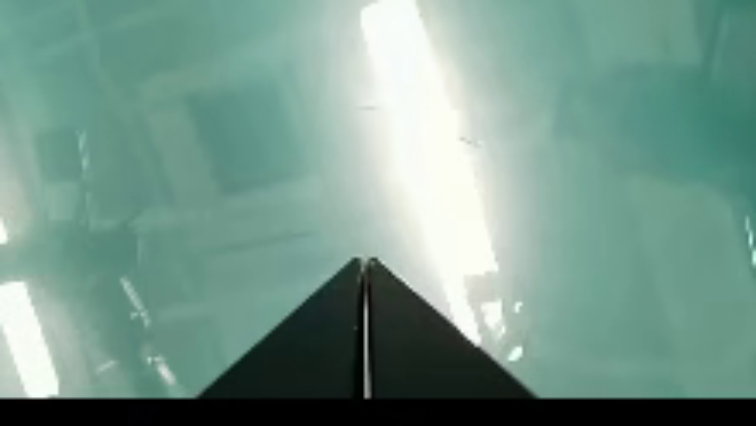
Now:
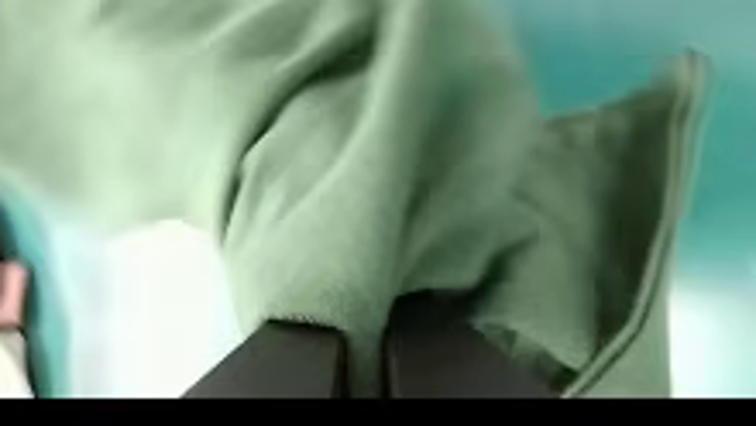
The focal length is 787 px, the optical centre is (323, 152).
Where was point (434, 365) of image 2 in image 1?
on the gripper
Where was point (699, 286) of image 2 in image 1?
out of view
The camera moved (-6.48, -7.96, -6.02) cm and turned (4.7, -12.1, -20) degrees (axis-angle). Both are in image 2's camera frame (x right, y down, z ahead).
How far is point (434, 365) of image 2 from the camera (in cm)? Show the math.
Same point in image 1: it moves with the camera, so can't triangulate
Depth by eye: about 13.8 cm
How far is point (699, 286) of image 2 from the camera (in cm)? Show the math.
Same point in image 1: out of view, so can't triangulate
Depth by eye: about 34.5 cm
